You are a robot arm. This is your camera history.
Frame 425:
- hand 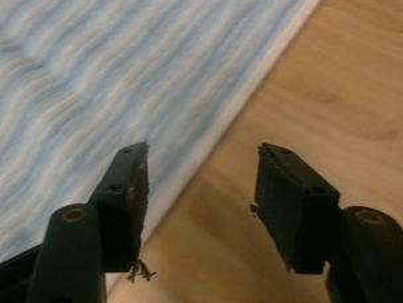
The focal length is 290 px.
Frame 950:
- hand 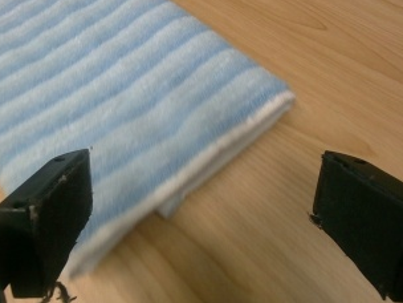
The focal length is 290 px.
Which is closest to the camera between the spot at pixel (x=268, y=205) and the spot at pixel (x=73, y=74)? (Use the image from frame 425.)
The spot at pixel (x=268, y=205) is closest.

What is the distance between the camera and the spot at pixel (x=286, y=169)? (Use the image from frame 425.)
8.6 centimetres or so.

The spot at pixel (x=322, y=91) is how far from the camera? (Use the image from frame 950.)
Close to 17.5 centimetres.

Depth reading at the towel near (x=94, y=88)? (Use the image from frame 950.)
Roughly 16.7 centimetres.

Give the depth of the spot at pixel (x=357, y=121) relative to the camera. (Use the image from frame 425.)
Around 15.4 centimetres.

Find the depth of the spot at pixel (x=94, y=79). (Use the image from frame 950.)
Approximately 17.0 centimetres.

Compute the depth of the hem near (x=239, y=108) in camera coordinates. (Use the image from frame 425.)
15.3 centimetres from the camera.

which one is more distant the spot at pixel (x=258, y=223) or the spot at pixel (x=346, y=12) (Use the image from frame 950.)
The spot at pixel (x=346, y=12) is farther.

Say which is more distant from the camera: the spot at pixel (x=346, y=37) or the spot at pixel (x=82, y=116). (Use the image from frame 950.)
The spot at pixel (x=346, y=37), it's more distant.

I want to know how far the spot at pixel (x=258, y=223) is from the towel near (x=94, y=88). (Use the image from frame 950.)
Looks like 11.8 centimetres.

